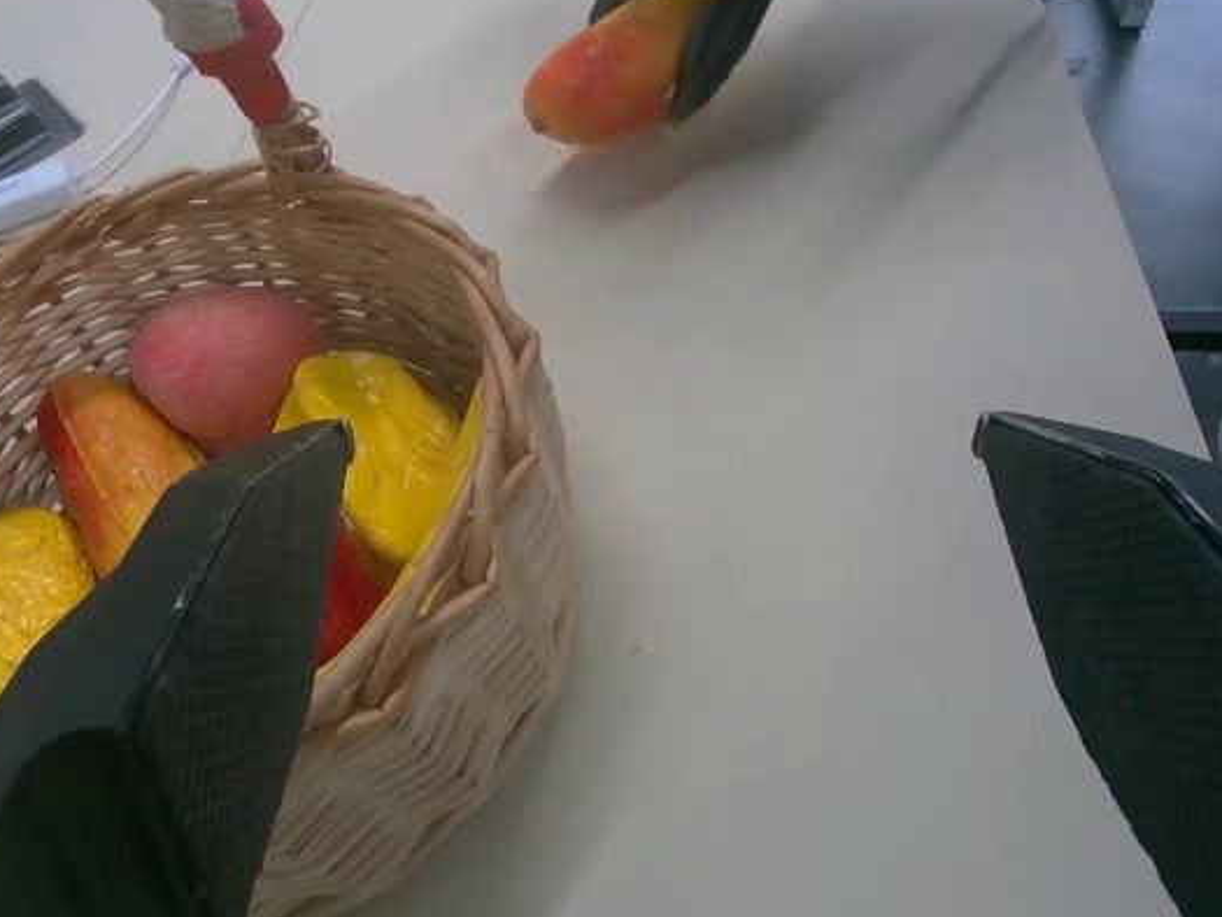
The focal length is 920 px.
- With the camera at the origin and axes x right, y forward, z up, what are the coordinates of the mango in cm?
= (1.6, 35.8, 12.1)
